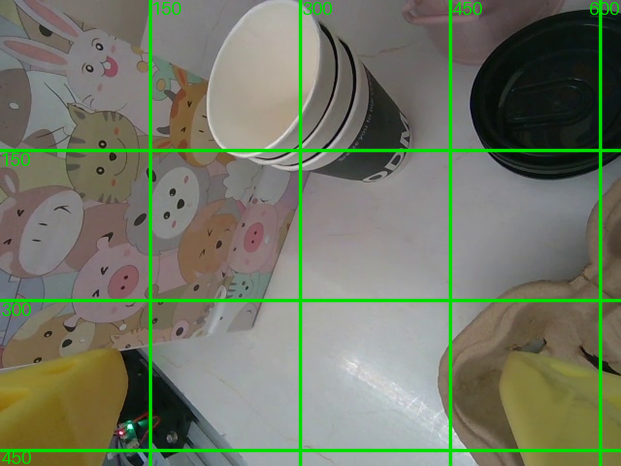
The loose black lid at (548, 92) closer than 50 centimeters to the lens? Yep.
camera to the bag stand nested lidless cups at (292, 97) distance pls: 26.1 centimeters.
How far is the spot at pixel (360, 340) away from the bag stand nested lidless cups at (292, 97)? 19.8 centimeters.
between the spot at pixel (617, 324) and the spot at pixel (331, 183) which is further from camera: The spot at pixel (331, 183).
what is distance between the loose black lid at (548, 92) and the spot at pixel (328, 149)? 13.7 centimeters.
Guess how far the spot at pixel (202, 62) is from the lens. 49.3 centimeters.
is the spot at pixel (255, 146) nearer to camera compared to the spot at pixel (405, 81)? Yep.
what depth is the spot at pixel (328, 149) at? 22.1 centimeters.
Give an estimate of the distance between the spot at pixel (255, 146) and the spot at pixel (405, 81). 16.0 centimeters.
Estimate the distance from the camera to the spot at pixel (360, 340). 31.7 centimeters.
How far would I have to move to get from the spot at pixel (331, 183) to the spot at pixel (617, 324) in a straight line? 23.2 centimeters.
